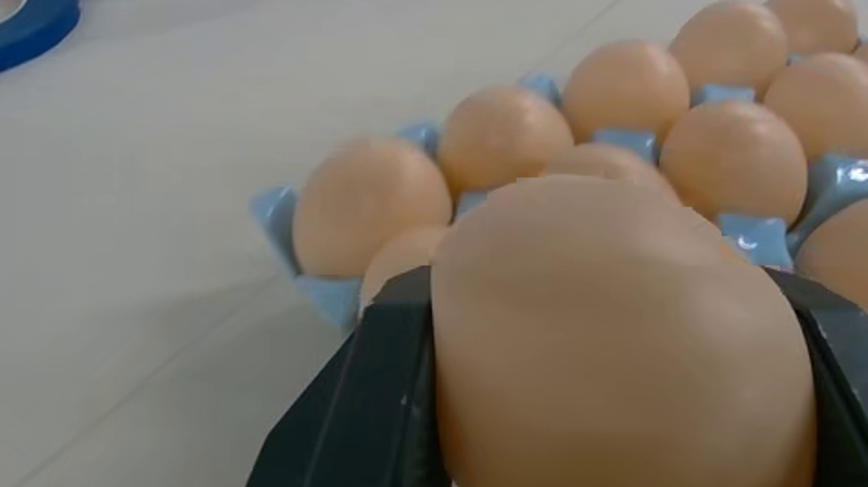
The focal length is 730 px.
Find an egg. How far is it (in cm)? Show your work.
Location: (625, 390)
Endpoints: (439, 398), (812, 377)
Size in the image = sqrt((812 - 439)^2 + (398 - 377)^2) = 374 px
Real size: about 3.7 cm
Distance from the camera = focal length * real size / size in the image = 730 * 3.7 / 374 = 7.2 cm
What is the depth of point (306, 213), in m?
0.178
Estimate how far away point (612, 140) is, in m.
0.201
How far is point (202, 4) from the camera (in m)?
0.352
